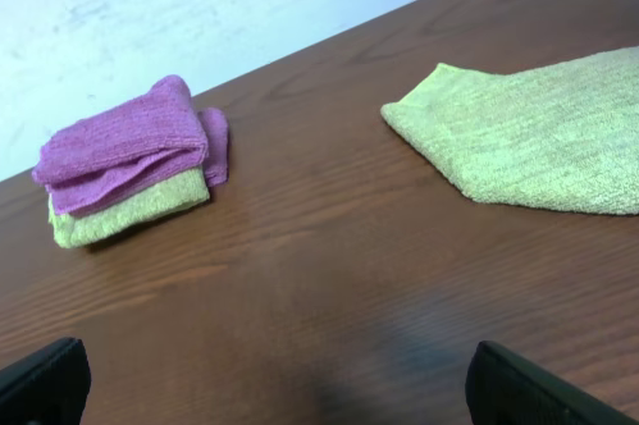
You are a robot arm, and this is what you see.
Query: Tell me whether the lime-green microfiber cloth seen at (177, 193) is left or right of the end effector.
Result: left
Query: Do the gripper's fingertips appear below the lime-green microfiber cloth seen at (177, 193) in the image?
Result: yes
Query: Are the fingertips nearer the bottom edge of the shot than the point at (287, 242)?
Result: yes
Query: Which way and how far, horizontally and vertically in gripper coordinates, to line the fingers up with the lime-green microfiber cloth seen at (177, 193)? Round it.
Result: left by 9 centimeters and down by 8 centimeters
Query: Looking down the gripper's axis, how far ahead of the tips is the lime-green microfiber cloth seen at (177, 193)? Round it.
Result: 28 centimeters
